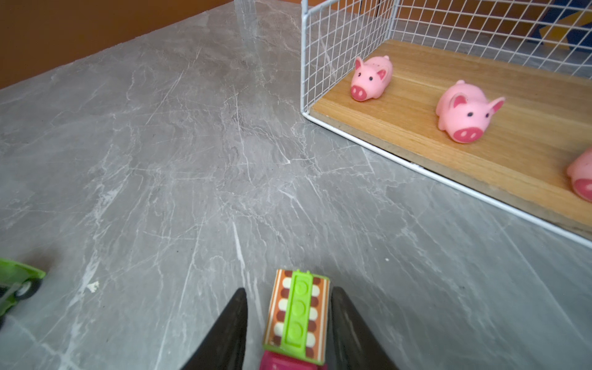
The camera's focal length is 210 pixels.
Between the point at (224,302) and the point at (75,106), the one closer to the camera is the point at (224,302).
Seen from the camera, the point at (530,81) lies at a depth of 0.21 metres.
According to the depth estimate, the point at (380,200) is 0.15 metres from the camera.
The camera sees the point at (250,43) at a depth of 0.34 metres.
